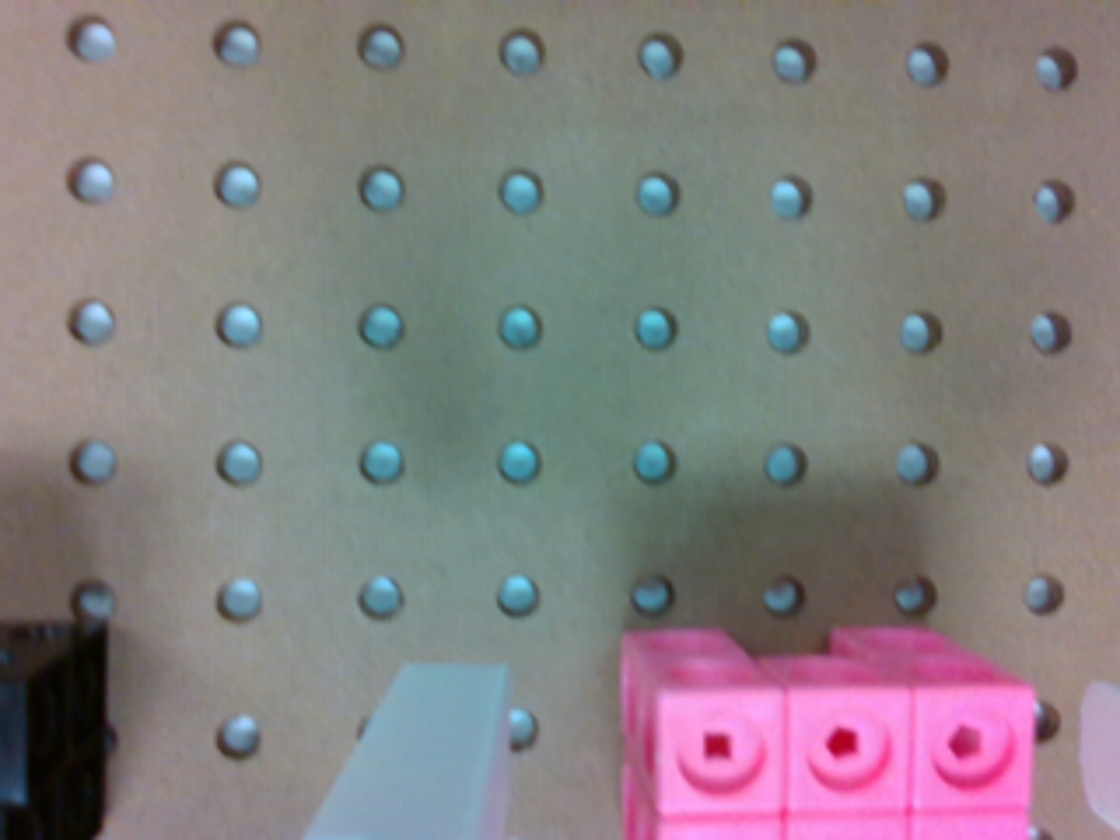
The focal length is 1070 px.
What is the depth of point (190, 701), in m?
0.196
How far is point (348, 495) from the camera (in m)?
0.197
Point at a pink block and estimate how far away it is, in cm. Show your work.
Location: (848, 708)
Edges: (789, 735), (911, 735)
Apparent size = 911 - 789 = 122 px
Physical size: about 1.9 cm
Distance = focal length * physical size / apparent size = 1070 * 1.9 / 122 = 16.7 cm
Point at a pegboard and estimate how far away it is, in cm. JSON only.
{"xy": [169, 113], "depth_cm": 19.2}
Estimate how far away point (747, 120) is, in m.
0.200
